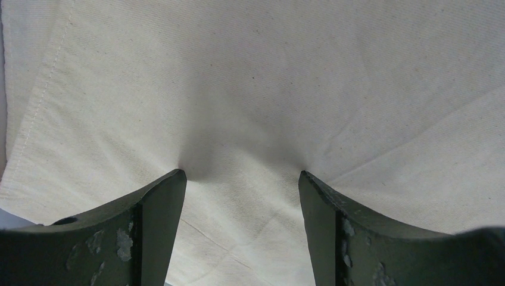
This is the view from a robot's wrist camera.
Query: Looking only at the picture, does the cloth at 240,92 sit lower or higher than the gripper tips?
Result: higher
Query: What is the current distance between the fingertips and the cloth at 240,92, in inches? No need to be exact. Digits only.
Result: 2
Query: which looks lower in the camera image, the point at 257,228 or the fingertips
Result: the point at 257,228
